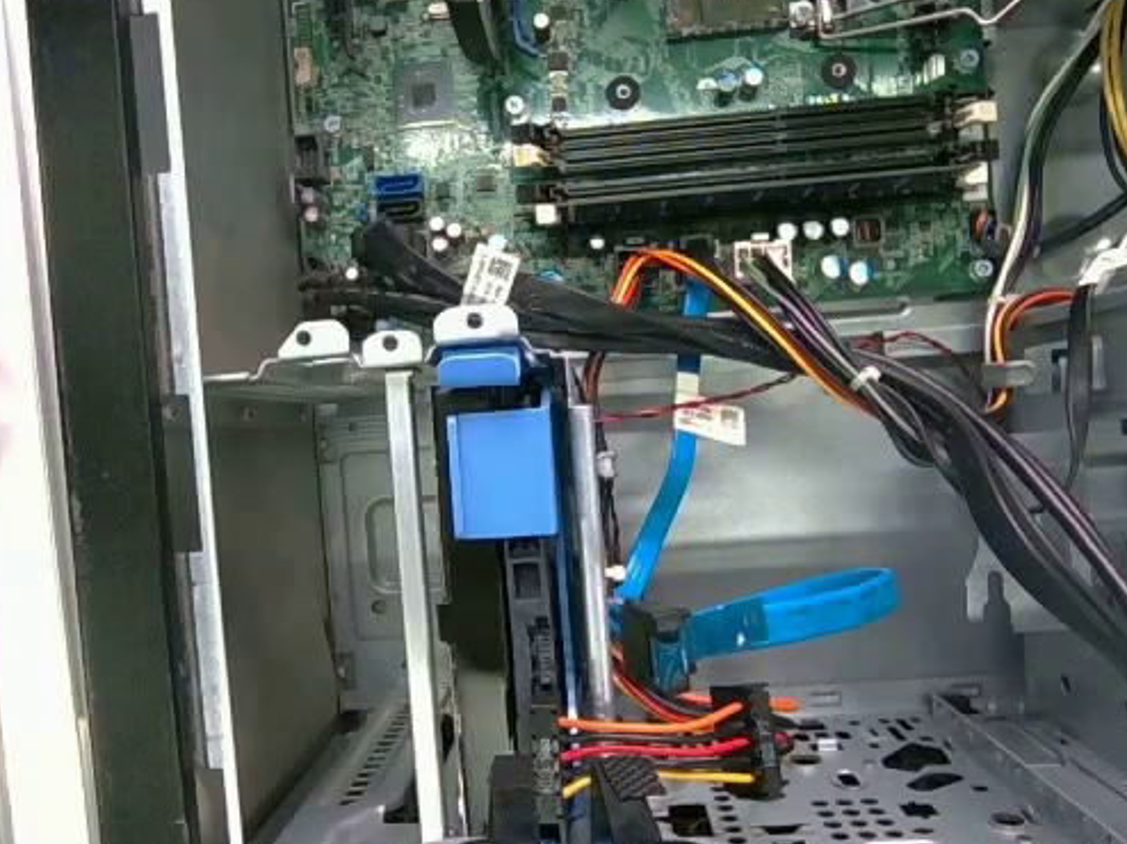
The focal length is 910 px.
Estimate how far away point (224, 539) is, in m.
0.24
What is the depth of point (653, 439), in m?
0.34
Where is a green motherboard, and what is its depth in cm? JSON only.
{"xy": [642, 12], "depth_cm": 32.0}
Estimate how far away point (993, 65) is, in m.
0.32
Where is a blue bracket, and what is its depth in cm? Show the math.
Location: (824, 605)
Opposite edges: (655, 662), (892, 578)
Apparent size = sqrt((892 - 655)^2 + (662 - 578)^2) = 251 px
Real size ≈ 5.6 cm
Depth = focal length * real size / apparent size = 910 * 5.6 / 251 = 20.3 cm
